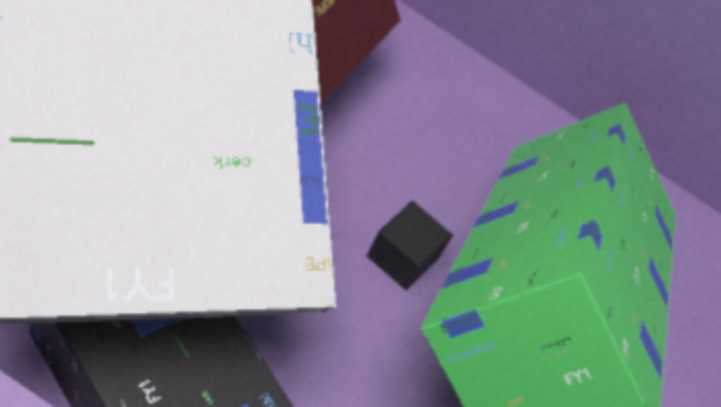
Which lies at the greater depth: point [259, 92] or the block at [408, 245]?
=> Of point [259, 92] and the block at [408, 245], the more remote from the camera is the block at [408, 245].
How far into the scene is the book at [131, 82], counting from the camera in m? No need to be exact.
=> The camera's distance to the book at [131, 82] comes out to 0.40 m.
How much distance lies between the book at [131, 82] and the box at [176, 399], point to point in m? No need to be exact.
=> The vector from the book at [131, 82] to the box at [176, 399] has a length of 0.13 m.
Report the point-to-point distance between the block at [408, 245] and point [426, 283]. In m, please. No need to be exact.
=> A straight line from the block at [408, 245] to point [426, 283] would be 0.03 m long.
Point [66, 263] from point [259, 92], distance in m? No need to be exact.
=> The real-world distance between point [66, 263] and point [259, 92] is approximately 0.10 m.
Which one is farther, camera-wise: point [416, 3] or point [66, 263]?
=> Between point [416, 3] and point [66, 263], the object deeper in the scene is point [416, 3].
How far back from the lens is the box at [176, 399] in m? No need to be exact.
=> Seen from the camera, the box at [176, 399] lies at a depth of 0.43 m.
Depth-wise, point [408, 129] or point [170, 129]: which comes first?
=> Between point [408, 129] and point [170, 129], the one more in the foreground is point [170, 129].
